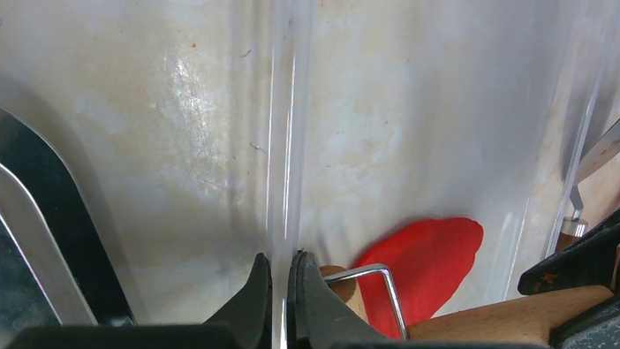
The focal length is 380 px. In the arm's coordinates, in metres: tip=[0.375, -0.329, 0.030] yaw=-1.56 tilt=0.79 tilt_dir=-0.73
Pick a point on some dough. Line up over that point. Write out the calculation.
Dough: pixel (429, 260)
Going straight down, the gripper lands at: (270, 250)
Gap right in the picture ≈ 0.099 m
Gap up in the picture ≈ -0.028 m
Picture right, in the arm's axes = (cos(yaw), sin(yaw)) = (cos(-1.56), sin(-1.56)) = (0.011, -1.000)
Picture up, in the arm's axes = (-sin(yaw), cos(yaw)) = (1.000, 0.011)
Move = gap right × picture right + gap up × picture up = 0.099 × (0.011, -1.000) + (-0.028) × (1.000, 0.011) = (-0.027, -0.099) m
Goal = tip + move = (0.375, -0.329) + (-0.027, -0.099) = (0.348, -0.428) m
Distance to move = √((-0.027)² + (-0.099)²) = 0.103 m
Lined up before the move (within 0.02 m)? 0.103 ≥ 0.02, so no
